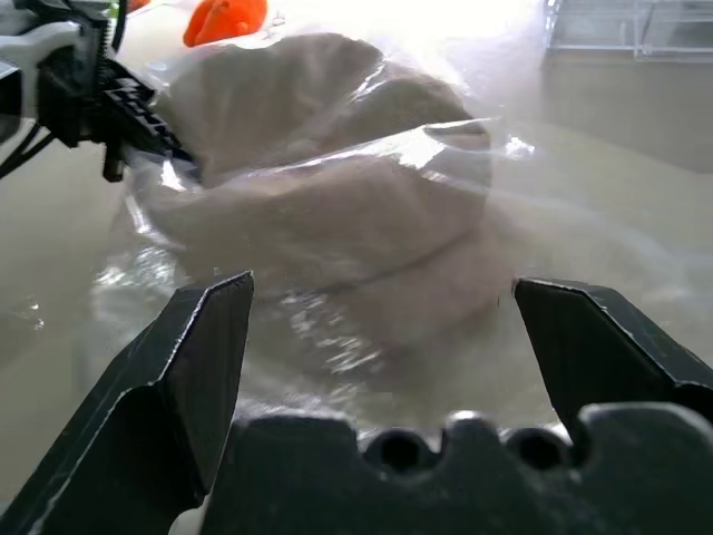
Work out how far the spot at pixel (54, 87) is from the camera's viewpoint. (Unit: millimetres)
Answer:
Depth: 219 millimetres.
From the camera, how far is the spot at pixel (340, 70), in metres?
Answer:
0.260 metres, roughly.
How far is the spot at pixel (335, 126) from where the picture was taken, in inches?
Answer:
Estimated at 9.9 inches.
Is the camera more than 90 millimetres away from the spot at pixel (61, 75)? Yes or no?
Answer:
yes
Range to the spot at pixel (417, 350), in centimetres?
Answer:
Somewhere near 19.2 centimetres.
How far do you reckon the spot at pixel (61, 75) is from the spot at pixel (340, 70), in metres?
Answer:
I get 0.147 metres.
